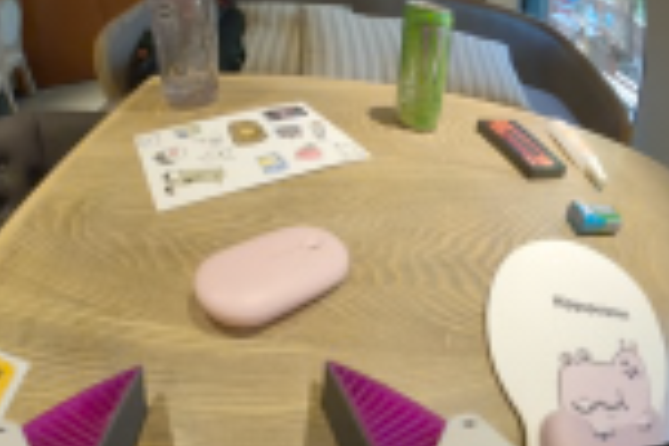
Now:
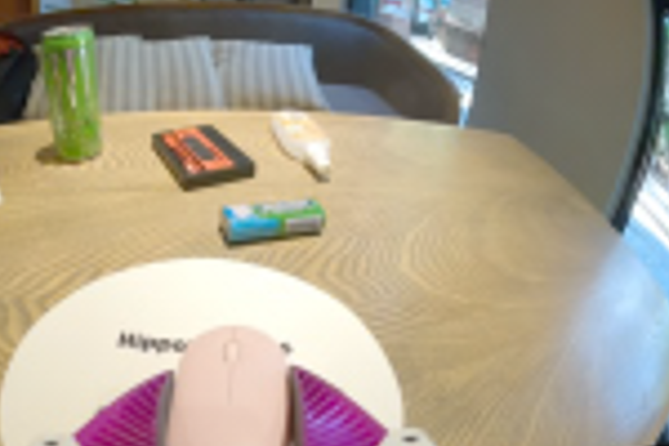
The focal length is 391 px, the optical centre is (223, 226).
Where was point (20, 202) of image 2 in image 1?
[393, 162]
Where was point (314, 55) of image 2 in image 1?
[511, 55]
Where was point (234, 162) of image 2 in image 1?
[553, 162]
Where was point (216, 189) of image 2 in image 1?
[547, 182]
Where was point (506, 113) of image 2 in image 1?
[658, 144]
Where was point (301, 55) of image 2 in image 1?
[502, 53]
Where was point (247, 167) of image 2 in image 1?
[562, 168]
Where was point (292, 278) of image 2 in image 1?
[615, 264]
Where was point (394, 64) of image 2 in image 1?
[578, 77]
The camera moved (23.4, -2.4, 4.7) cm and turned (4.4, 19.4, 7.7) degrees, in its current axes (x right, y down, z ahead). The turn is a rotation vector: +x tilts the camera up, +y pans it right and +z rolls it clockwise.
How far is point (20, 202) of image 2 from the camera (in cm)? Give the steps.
In image 1: (393, 162)
Lens distortion: too large to triangulate
Estimated depth ≈ 35.2 cm
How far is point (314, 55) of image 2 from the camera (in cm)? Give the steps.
In image 1: (511, 55)
Lens distortion: too large to triangulate
Estimated depth ≈ 133.2 cm
